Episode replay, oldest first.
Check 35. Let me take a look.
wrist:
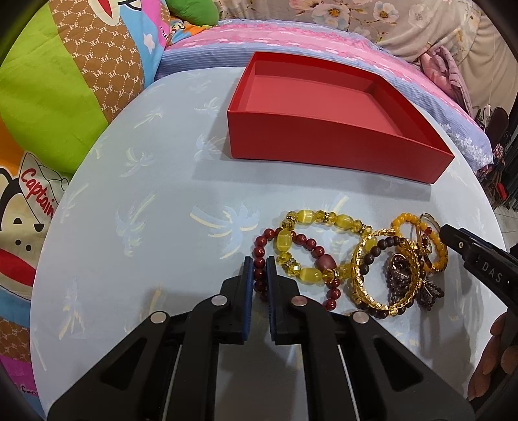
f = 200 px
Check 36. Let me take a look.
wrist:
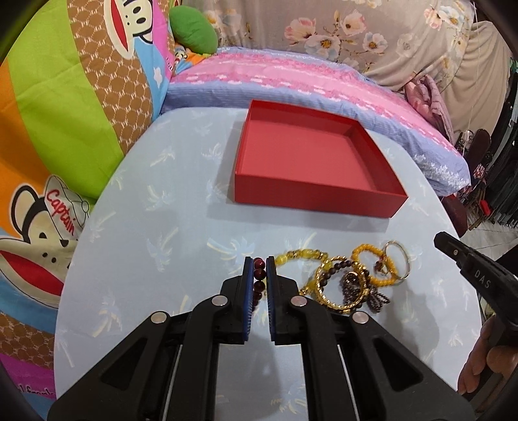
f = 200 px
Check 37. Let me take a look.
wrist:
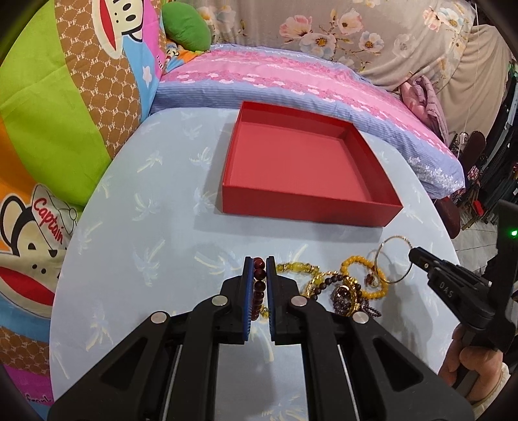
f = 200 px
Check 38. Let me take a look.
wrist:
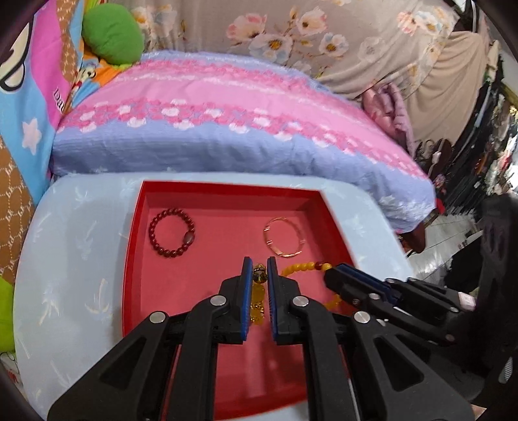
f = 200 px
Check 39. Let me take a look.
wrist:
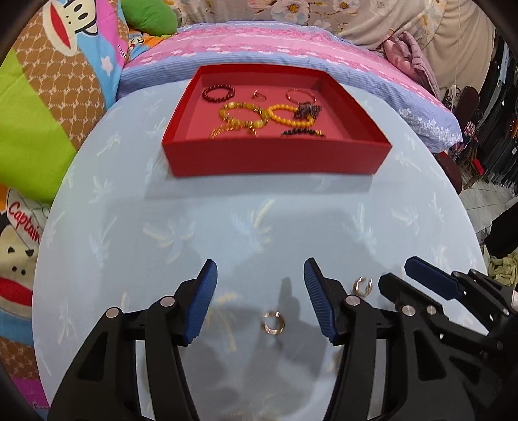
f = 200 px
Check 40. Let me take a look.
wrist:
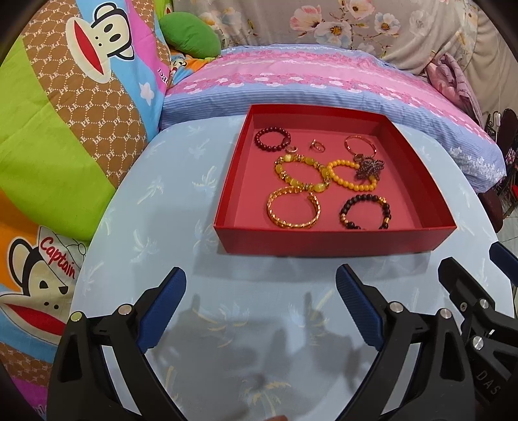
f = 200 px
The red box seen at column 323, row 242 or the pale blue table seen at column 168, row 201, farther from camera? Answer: the pale blue table
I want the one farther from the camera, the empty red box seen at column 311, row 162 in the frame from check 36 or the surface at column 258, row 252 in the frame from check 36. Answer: the empty red box seen at column 311, row 162 in the frame from check 36
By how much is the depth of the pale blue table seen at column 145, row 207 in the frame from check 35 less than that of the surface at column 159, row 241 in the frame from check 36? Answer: 5.8 cm
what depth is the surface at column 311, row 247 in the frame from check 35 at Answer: 13.2 cm
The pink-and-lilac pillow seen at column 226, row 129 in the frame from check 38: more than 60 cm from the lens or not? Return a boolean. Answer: false
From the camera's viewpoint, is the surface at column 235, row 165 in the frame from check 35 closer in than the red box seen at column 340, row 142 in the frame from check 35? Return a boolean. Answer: false
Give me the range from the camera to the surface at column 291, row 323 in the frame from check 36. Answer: 6.5 cm
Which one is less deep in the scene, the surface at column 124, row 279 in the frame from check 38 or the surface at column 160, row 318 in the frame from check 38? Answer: the surface at column 160, row 318 in the frame from check 38
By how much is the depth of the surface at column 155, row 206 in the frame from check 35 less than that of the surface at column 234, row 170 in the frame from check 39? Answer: 4.9 cm
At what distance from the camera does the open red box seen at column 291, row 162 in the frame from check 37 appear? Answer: 32.1 cm
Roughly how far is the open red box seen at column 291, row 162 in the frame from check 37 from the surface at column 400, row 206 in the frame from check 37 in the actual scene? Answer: 18.7 cm
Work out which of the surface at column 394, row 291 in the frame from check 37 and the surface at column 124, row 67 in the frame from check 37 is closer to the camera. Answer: the surface at column 394, row 291 in the frame from check 37
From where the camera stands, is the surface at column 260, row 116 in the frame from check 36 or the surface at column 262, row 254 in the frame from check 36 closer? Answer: the surface at column 262, row 254 in the frame from check 36
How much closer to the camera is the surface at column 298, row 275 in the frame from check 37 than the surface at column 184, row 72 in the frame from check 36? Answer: 31.4 cm
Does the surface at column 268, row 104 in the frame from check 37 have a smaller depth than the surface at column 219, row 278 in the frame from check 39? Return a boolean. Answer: false
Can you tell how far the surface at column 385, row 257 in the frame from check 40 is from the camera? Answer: 17.5 cm
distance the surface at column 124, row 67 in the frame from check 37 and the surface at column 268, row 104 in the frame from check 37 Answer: 30.9 cm
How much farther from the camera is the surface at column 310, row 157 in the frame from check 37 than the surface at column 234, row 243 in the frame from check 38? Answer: 9.6 cm
